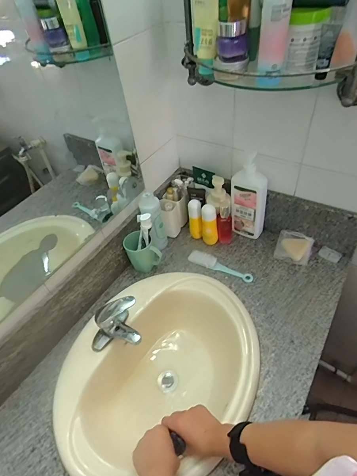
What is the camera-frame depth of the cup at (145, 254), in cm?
89.3
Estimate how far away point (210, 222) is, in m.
0.907
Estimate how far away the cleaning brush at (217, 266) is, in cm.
89.4
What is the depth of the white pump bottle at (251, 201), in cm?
89.0
